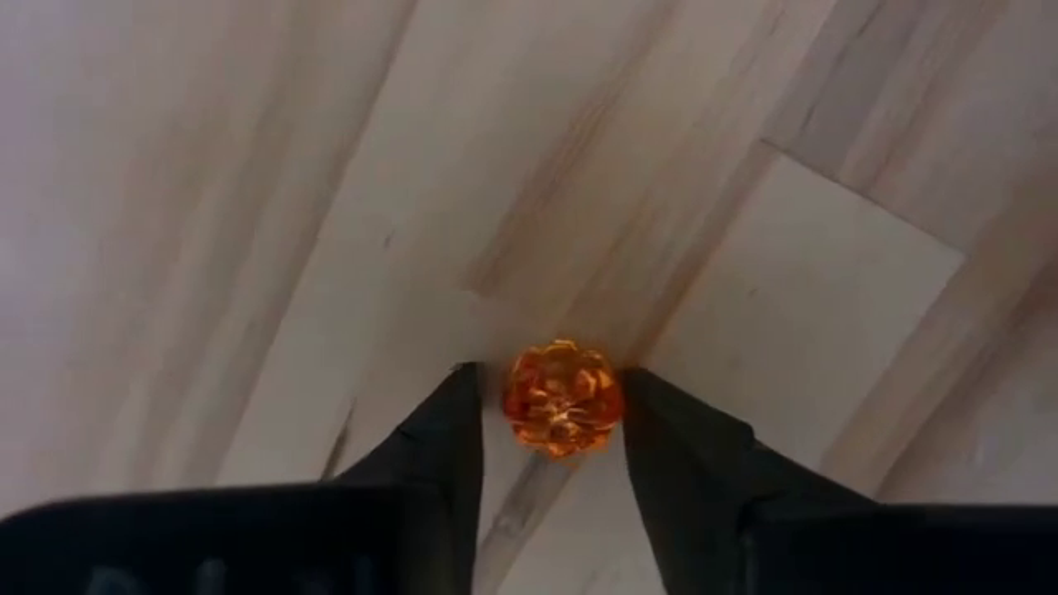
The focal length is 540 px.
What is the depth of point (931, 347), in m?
0.096
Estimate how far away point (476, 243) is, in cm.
9.5
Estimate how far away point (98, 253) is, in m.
0.099
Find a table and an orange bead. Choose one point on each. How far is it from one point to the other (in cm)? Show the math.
Table: at (827, 281), depth ≈ 9.4 cm
Orange bead: at (562, 397), depth ≈ 9.3 cm
Offset in the image plane ≈ 5.1 cm
Depth offset = 9.4 − 9.3 = 0.1 cm
Total distance = √(offset in the image plane² + depth offset²) = √(5.1² + 0.1²) = 5.1 cm
